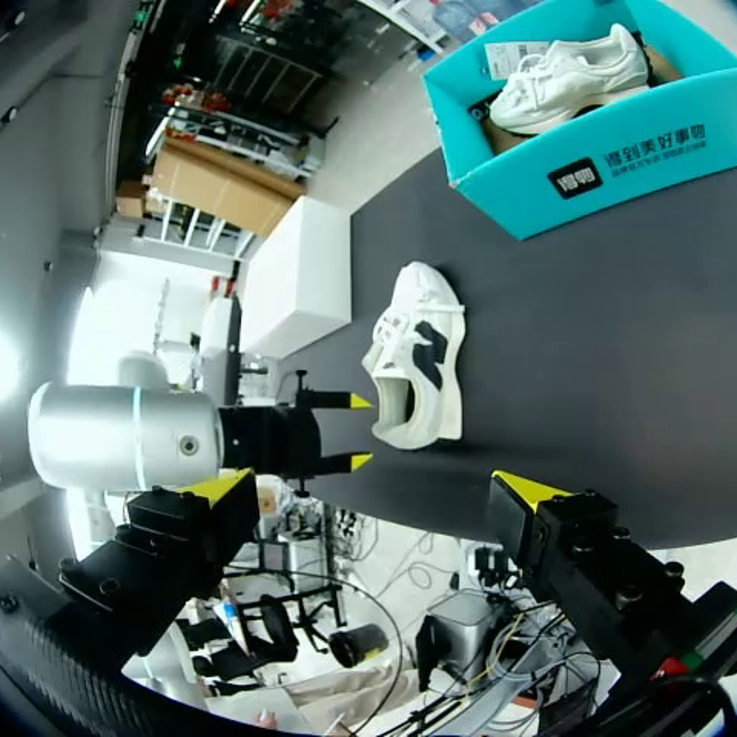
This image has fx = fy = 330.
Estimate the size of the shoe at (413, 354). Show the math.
Real span ≈ 27.6 cm
Edges: (410, 449), (416, 263)
Span in the image = √((416 − 410)² + (449 − 263)²) = 186 px
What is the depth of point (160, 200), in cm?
337.7
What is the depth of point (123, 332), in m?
3.67
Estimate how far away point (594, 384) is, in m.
0.31
